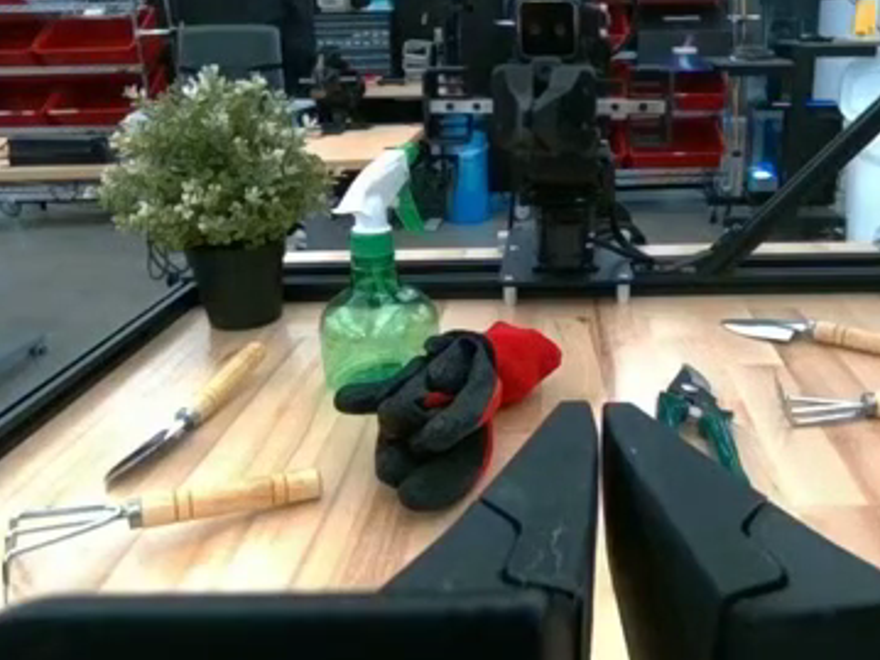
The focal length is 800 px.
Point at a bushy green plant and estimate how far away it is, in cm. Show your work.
Location: (214, 185)
Endpoints: (103, 204), (301, 132)
Apparent span = √((301 - 103)² + (204 - 132)²) = 211 px
Physical span ≈ 16.6 cm
Distance = focal length × physical span / apparent span = 800 × 16.6 / 211 = 62.9 cm
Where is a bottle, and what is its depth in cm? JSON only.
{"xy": [378, 320], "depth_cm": 52.1}
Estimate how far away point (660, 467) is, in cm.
8.3
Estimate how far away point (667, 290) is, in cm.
76.6
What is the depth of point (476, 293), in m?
0.770
